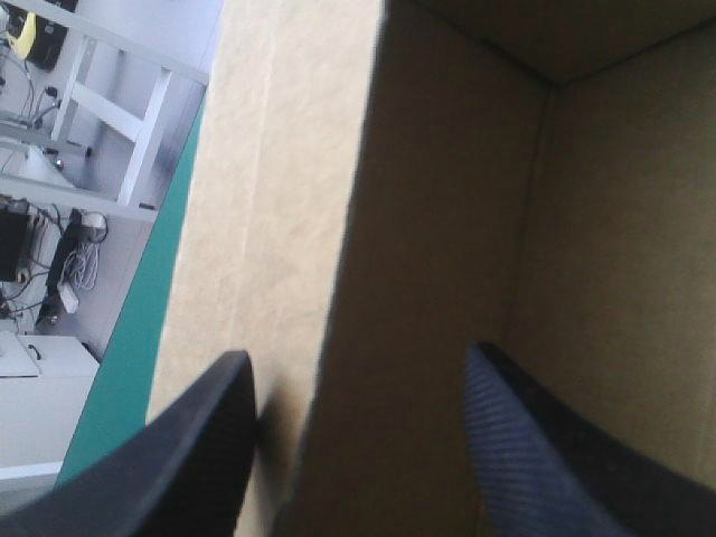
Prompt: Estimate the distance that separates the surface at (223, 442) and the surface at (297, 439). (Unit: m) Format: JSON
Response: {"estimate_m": 0.022}

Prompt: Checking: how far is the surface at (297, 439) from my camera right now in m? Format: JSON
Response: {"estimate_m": 0.114}

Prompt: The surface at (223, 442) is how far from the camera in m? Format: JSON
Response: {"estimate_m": 0.095}

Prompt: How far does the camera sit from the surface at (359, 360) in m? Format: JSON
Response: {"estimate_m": 0.123}

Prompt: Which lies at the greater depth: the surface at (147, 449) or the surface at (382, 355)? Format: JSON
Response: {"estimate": "surface at (382, 355)"}

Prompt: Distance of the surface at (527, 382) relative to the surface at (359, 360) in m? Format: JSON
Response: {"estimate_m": 0.039}

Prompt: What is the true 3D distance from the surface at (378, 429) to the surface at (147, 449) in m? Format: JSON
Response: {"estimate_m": 0.062}

